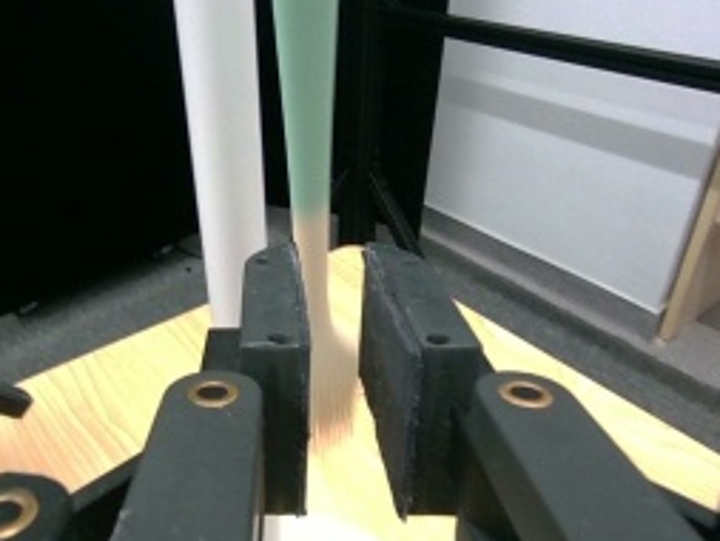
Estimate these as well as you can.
So how far away from us is the spot at pixel column 4, row 18 in this picture? (in feet) Number only. 3.8
Find the distance between the spot at pixel column 183, row 169 and the camera. (in feet) Number only. 5.4
Let me know the depth of the spot at pixel column 38, row 160. (in feet) Number only. 4.4
So how much further back is the spot at pixel column 496, row 158 than the spot at pixel column 46, row 129, then? (in feet) Number only. 1.2
